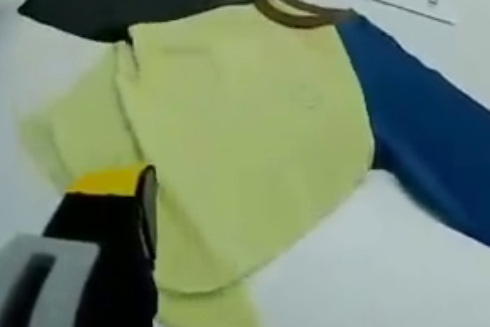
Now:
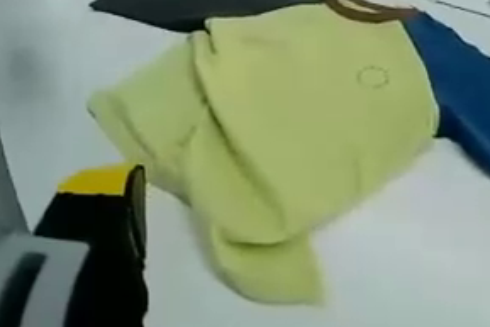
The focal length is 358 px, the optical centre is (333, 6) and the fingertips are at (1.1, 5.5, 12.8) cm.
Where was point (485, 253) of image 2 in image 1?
[425, 293]
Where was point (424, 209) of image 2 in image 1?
[360, 250]
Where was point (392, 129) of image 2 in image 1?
[324, 159]
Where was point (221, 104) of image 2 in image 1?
[143, 130]
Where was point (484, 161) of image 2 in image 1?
[423, 196]
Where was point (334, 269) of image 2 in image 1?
[271, 315]
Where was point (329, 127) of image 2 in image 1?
[257, 159]
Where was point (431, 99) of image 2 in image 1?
[366, 122]
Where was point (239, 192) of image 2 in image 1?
[167, 233]
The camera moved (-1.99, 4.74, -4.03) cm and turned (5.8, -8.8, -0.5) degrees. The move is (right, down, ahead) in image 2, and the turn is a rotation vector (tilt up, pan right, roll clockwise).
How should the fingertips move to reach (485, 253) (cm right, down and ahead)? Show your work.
In image 1: (425, 293)
Lens distortion: too large to triangulate
Depth ≈ 19.6 cm
Right of the camera ≈ 11.0 cm
Down from the camera ≈ 17.8 cm
From the fingertips = (right, down, depth) - fingertips = (11.0, 17.8, 19.6) - (1.1, 5.5, 12.8) = (9.9, 12.3, 6.8) cm
Would closing now pinch that exact spot? no
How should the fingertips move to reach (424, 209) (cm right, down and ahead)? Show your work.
In image 1: (360, 250)
Lens distortion: too large to triangulate
Depth ≈ 23.8 cm
Right of the camera ≈ 7.0 cm
Down from the camera ≈ 15.6 cm
From the fingertips = (right, down, depth) - fingertips = (7.0, 15.6, 23.8) - (1.1, 5.5, 12.8) = (5.9, 10.1, 11.0) cm
Would closing now pinch that exact spot? no
